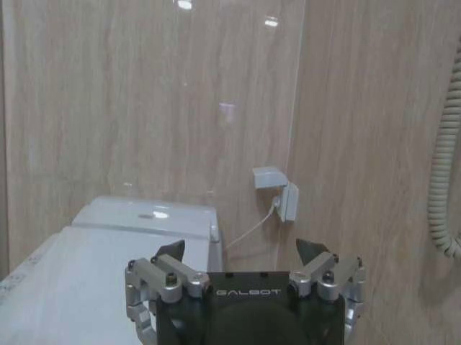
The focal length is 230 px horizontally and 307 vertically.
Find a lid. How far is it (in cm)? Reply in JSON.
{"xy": [148, 215], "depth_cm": 68.3}
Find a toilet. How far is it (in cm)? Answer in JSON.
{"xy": [69, 301], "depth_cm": 47.2}
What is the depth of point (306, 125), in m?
0.796
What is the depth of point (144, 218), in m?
0.668
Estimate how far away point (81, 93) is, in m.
0.865
